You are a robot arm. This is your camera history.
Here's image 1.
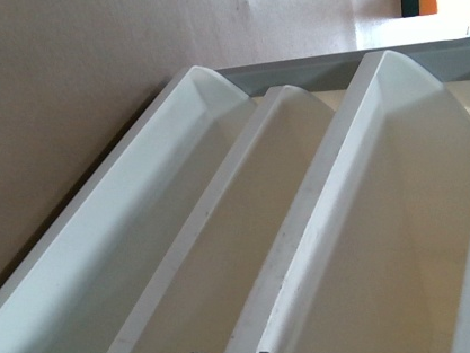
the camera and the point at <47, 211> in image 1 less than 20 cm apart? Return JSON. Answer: {"answer": false}
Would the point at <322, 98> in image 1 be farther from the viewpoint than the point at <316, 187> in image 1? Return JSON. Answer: {"answer": true}
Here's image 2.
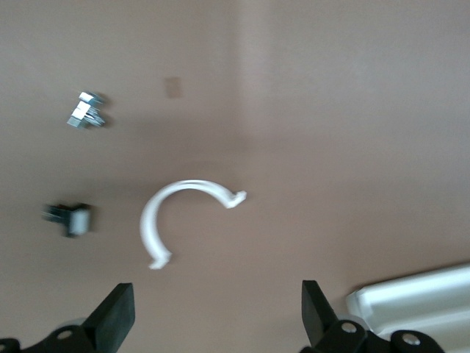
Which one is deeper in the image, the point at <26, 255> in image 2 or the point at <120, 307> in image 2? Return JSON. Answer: {"answer": "point at <26, 255> in image 2"}
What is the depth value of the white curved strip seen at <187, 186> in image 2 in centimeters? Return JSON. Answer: {"answer_cm": 45.4}
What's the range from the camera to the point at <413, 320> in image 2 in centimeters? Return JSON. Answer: {"answer_cm": 44.9}
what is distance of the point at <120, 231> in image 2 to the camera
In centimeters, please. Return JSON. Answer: {"answer_cm": 49.0}
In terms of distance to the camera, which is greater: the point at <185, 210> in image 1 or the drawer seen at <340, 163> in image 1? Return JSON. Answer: {"answer": "point at <185, 210> in image 1"}
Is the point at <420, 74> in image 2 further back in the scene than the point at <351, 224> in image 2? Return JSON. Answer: {"answer": false}
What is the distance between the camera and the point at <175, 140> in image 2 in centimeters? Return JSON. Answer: {"answer_cm": 44.3}
